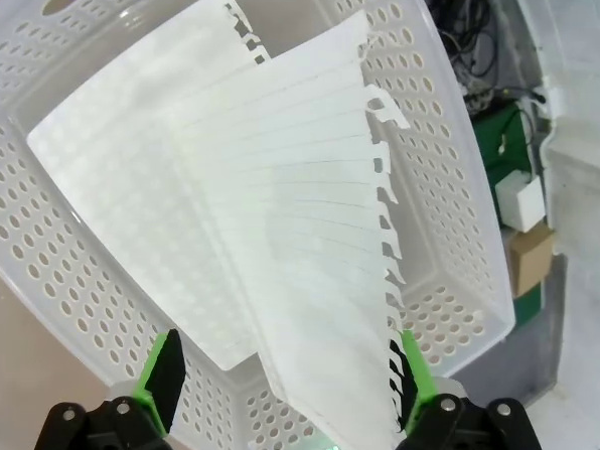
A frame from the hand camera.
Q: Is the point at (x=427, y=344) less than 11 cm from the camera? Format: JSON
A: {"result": false}
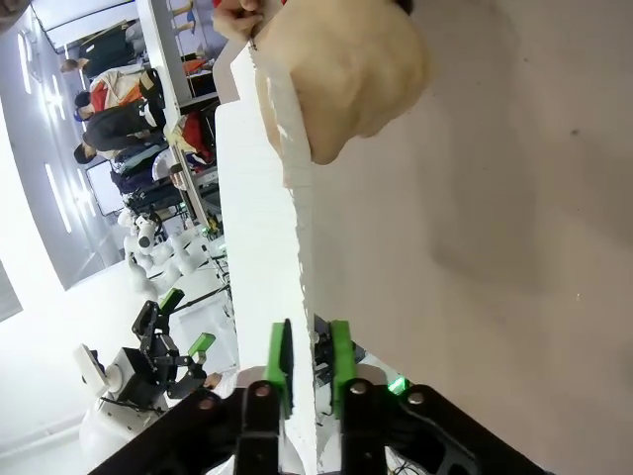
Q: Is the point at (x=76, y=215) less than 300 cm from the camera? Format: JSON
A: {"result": false}
